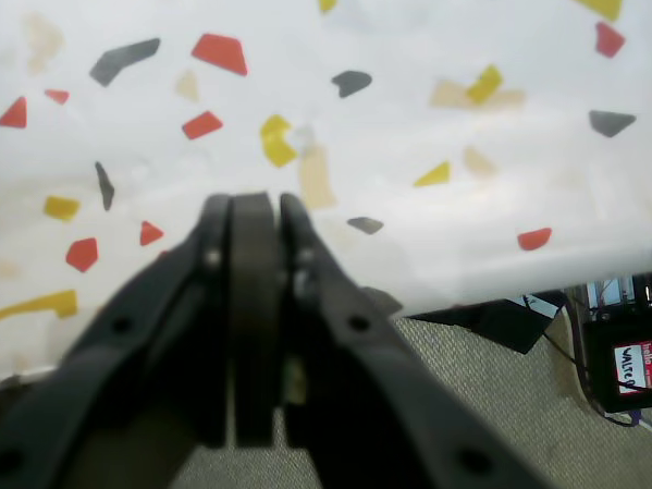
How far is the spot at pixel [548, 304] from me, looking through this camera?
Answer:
Approximately 98.3 cm.
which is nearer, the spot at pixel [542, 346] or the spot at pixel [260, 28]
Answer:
It looks like the spot at pixel [260, 28] is nearer.
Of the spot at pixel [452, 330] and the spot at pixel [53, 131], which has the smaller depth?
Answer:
The spot at pixel [53, 131] is closer.
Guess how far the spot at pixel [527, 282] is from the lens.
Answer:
The depth is 14.9 cm.
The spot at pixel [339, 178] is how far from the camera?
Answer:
I'd estimate 15.4 cm.
